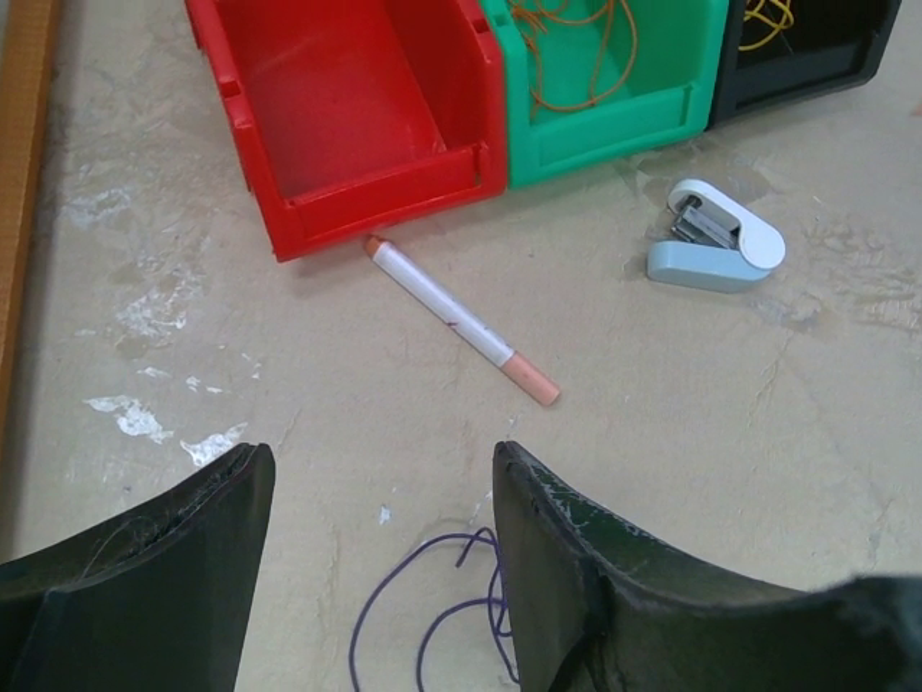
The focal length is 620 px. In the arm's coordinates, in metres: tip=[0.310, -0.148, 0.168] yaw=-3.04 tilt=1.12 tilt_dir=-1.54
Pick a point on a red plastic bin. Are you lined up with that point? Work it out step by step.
Red plastic bin: pixel (359, 80)
Where the gripper would land, going straight down: (350, 494)
Gap right in the picture ≈ -0.002 m
Gap up in the picture ≈ 0.225 m
Picture right, in the arm's axes = (cos(yaw), sin(yaw)) = (cos(-3.04), sin(-3.04)) = (-0.995, -0.101)
Picture up, in the arm's axes = (-sin(yaw), cos(yaw)) = (0.101, -0.995)
Move = gap right × picture right + gap up × picture up = -0.002 × (-0.995, -0.101) + 0.225 × (0.101, -0.995) = (0.025, -0.224) m
Target = tip + move = (0.310, -0.148) + (0.025, -0.224) = (0.335, -0.372) m
Distance to move = √(0.025² + (-0.224)²) = 0.225 m
Lined up (within 0.02 m)? 0.225 ≥ 0.02, so no
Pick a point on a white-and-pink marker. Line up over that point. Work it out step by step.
White-and-pink marker: pixel (383, 253)
Where the gripper would land, going straight down: (350, 494)
Gap right in the picture ≈ 0.013 m
Gap up in the picture ≈ 0.119 m
Picture right, in the arm's axes = (cos(yaw), sin(yaw)) = (cos(-3.04), sin(-3.04)) = (-0.995, -0.101)
Picture up, in the arm's axes = (-sin(yaw), cos(yaw)) = (0.101, -0.995)
Move = gap right × picture right + gap up × picture up = 0.013 × (-0.995, -0.101) + 0.119 × (0.101, -0.995) = (-0.001, -0.120) m
Target = tip + move = (0.310, -0.148) + (-0.001, -0.120) = (0.309, -0.268) m
Distance to move = √((-0.001)² + (-0.120)²) = 0.120 m
Lined up before moving (within 0.02 m)? 0.120 ≥ 0.02, so no
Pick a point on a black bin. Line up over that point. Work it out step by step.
Black bin: pixel (821, 58)
Where the gripper would land, going straight down: (350, 494)
Gap right in the picture ≈ 0.254 m
Gap up in the picture ≈ 0.238 m
Picture right, in the arm's axes = (cos(yaw), sin(yaw)) = (cos(-3.04), sin(-3.04)) = (-0.995, -0.101)
Picture up, in the arm's axes = (-sin(yaw), cos(yaw)) = (0.101, -0.995)
Move = gap right × picture right + gap up × picture up = 0.254 × (-0.995, -0.101) + 0.238 × (0.101, -0.995) = (-0.229, -0.262) m
Target = tip + move = (0.310, -0.148) + (-0.229, -0.262) = (0.081, -0.410) m
Distance to move = √((-0.229)² + (-0.262)²) = 0.348 m
Lined up before moving (within 0.02 m)? 0.348 ≥ 0.02, so no
